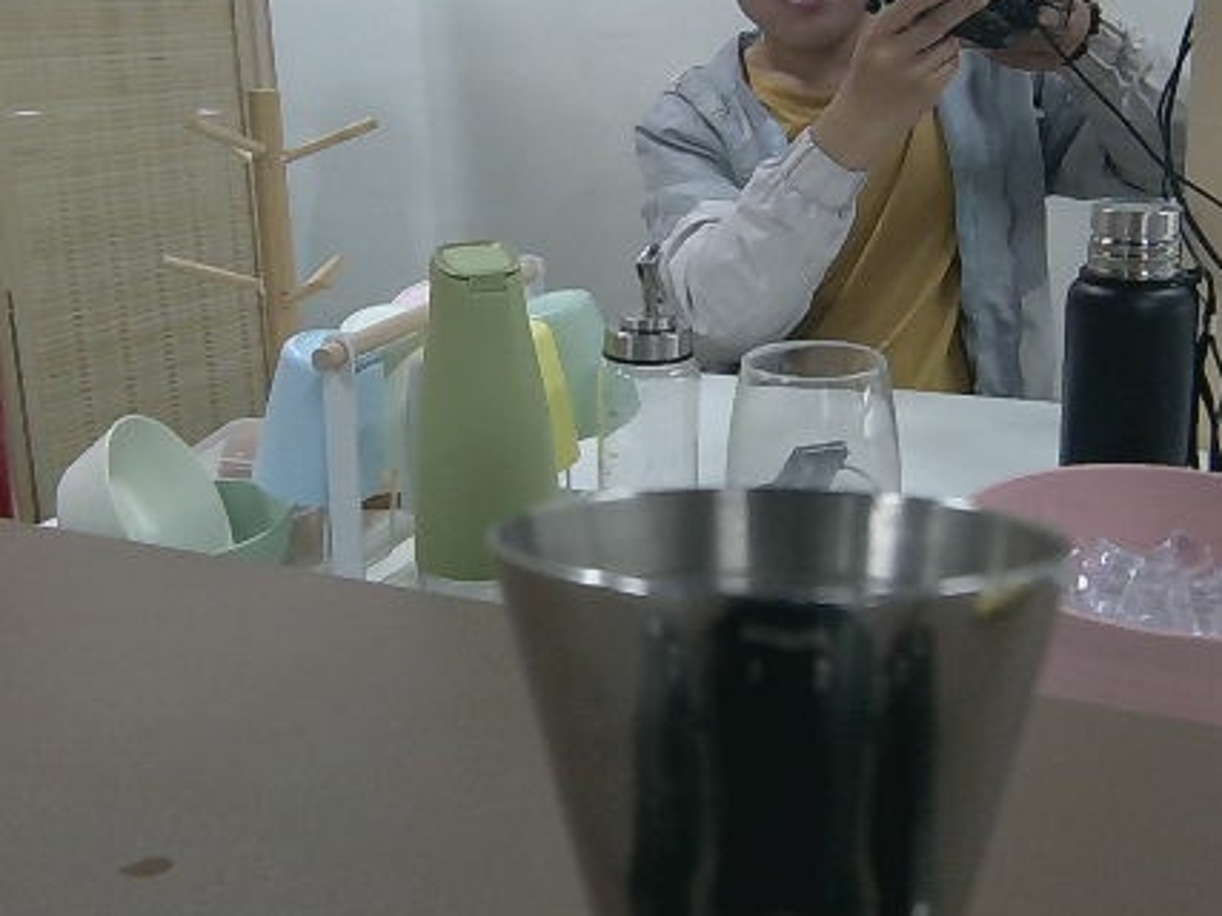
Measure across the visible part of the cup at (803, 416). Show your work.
Physical size ≈ 6.9 cm
Endpoints: (731, 416), (894, 416)
Apparent size = 894 − 731 = 163 px
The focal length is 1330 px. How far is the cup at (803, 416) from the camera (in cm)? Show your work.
Distance from the camera = focal length × physical size / apparent size = 1330 × 6.9 / 163 = 56.3 cm
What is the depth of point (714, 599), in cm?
15.1
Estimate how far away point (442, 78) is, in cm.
264.0
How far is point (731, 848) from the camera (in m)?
0.15
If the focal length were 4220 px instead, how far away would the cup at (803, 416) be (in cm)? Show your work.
Distance from the camera = focal length × physical size / apparent size = 4220 × 6.9 / 163 = 178.6 cm
